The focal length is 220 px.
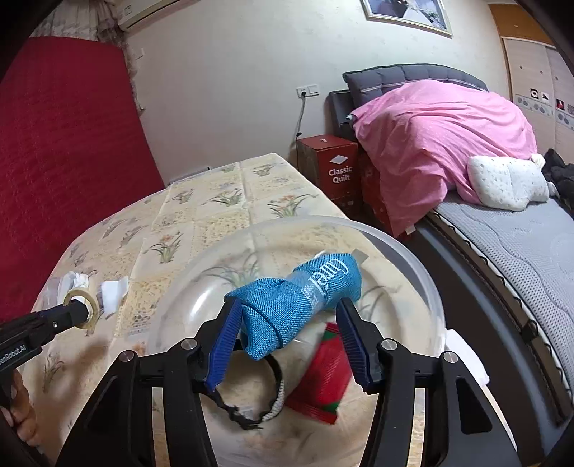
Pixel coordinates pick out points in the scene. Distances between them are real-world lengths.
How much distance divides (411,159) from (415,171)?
5.8 cm

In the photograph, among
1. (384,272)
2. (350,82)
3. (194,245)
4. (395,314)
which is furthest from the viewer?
(350,82)

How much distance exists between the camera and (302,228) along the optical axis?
268 mm

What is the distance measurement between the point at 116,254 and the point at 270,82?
1.64m

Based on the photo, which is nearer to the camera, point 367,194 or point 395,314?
point 395,314

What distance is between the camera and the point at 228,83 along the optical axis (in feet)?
4.34

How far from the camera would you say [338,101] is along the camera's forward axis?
4.592 feet

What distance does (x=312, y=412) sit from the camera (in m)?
0.11

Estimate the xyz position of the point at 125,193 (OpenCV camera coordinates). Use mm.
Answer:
(-1028, -319, 1096)

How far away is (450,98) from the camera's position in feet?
2.53

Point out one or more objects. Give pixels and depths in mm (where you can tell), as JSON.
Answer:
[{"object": "blue roll", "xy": [287, 305], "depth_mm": 122}, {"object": "red comb", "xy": [323, 377], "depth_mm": 122}, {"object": "clear bowl", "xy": [412, 259]}]

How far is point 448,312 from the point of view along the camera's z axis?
0.67m

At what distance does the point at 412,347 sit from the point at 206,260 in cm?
23.5

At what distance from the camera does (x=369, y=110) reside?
1222 mm

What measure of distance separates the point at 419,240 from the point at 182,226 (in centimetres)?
89.3

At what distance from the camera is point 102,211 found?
866 mm

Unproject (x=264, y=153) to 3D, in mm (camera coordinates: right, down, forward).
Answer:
(-190, -736, 1690)

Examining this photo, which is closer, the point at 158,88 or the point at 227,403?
the point at 227,403
